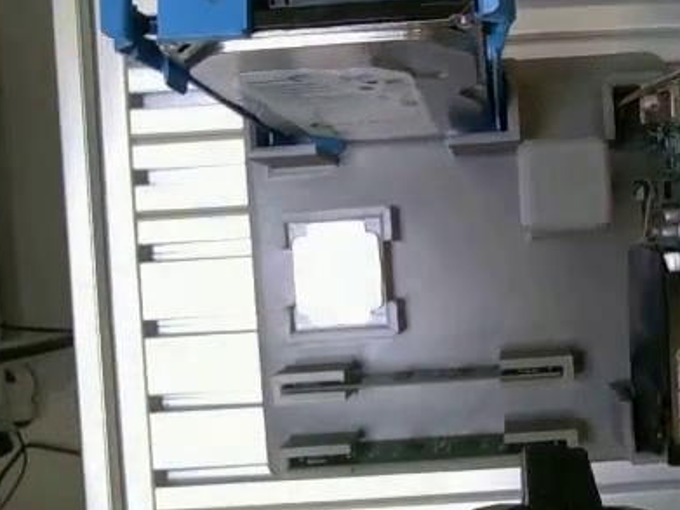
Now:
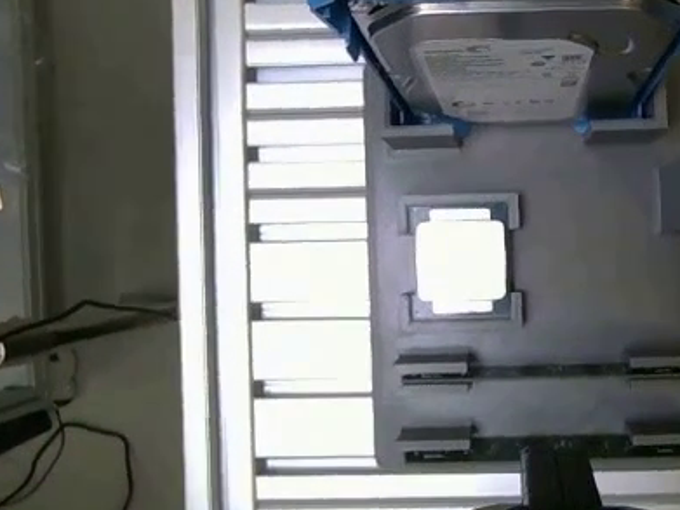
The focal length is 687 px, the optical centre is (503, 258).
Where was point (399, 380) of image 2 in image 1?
[278, 389]
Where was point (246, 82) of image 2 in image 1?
[130, 109]
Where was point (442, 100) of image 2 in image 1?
[298, 122]
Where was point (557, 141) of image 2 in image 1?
[428, 155]
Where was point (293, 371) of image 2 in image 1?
[189, 385]
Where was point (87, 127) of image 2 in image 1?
[37, 148]
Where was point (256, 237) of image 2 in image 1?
[149, 257]
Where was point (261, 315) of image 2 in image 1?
[157, 332]
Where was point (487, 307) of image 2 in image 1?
[365, 316]
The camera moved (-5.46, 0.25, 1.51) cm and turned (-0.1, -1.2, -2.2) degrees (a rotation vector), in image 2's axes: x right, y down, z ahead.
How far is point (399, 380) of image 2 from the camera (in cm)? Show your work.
Same point in image 1: (278, 389)
Lens distortion: small
Corrected for the turn = (278, 389) rotated by (0.1, 1.2, 2.2) degrees = (289, 378)
Disparity in x = 289 − 399 = -110 px
Pixels from centre = 289 − 503 = -214 px
Depth = (focal length × move right − pixels from centre × move ahead) ÷ disparity = (687 × (-5.46) − (-214) × 1.51) ÷ (-110) = (-3751.02 − (-323.14)) ÷ (-110) = -3427.88 ÷ (-110) = 31.2 cm
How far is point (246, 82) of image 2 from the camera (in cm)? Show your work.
Same point in image 1: (130, 109)
Lens distortion: small
Corrected for the turn = (130, 109) rotated by (0.1, 1.2, 2.2) degrees = (154, 96)
Disparity in x = 154 − 246 = -92 px
Pixels from centre = 154 − 503 = -349 px
Depth = (focal length × move right − pixels from centre × move ahead) ÷ disparity = (687 × (-5.46) − (-349) × 1.51) ÷ (-92) = (-3751.02 − (-526.99)) ÷ (-92) = -3224.03 ÷ (-92) = 35.0 cm
